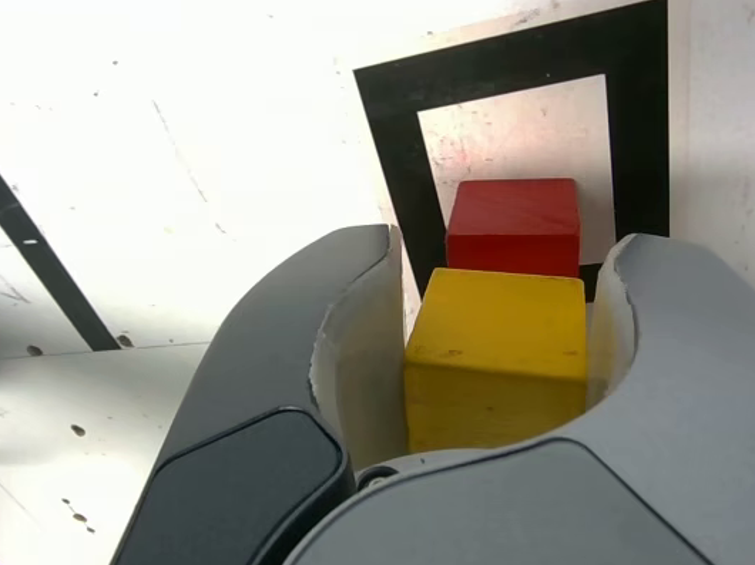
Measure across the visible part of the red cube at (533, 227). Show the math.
Real size ≈ 4.0 cm
Edge pixels: (449, 227), (580, 227)
Apparent size = 580 − 449 = 131 px
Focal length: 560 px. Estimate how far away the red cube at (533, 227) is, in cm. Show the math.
Depth = focal length × real size ÷ apparent size = 560 × 4.0 ÷ 131 = 17.1 cm
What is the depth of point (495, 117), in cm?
18.6
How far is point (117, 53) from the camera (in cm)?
19.9
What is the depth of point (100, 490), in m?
0.387
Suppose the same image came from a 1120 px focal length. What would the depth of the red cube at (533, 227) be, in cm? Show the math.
Depth = focal length × real size ÷ apparent size = 1120 × 4.0 ÷ 131 = 34.2 cm
